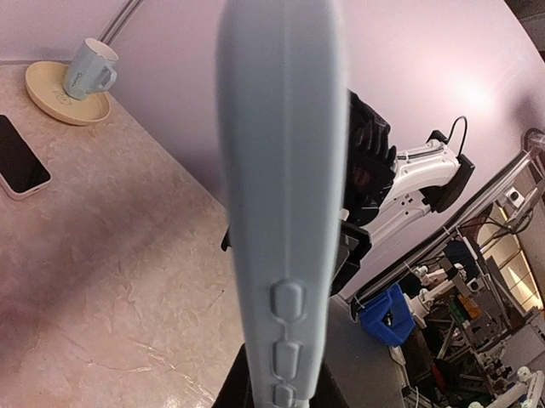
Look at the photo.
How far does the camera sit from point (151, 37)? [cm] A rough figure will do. Roughly 65 cm from the viewpoint.
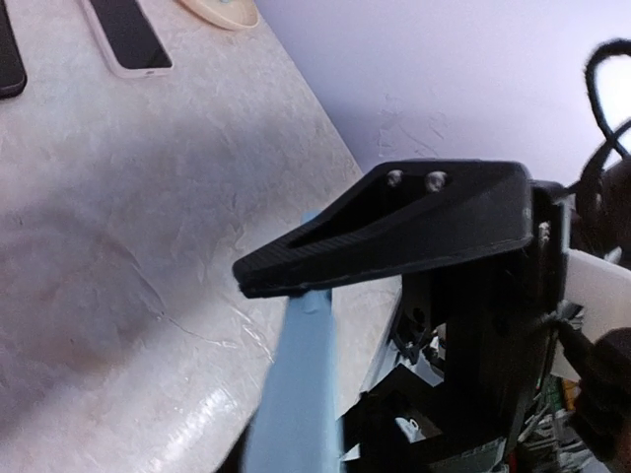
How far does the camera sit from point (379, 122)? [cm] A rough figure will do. Roughly 66 cm from the viewpoint.
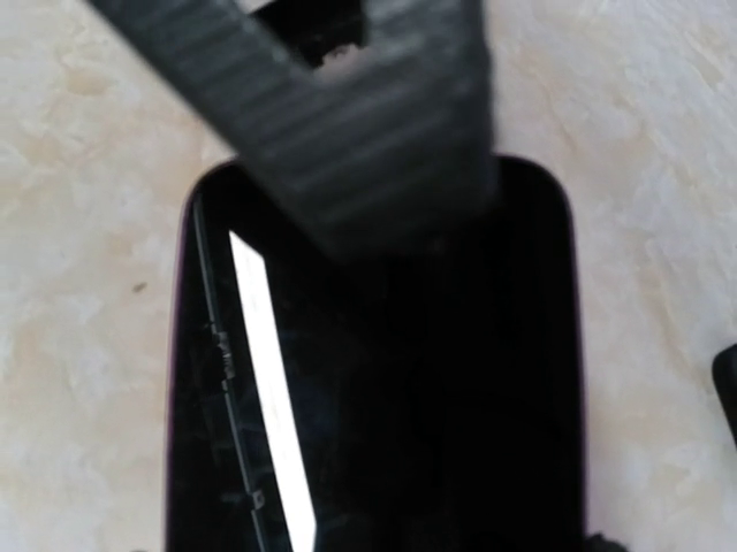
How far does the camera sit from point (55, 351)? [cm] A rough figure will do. Roughly 17 cm from the viewpoint.
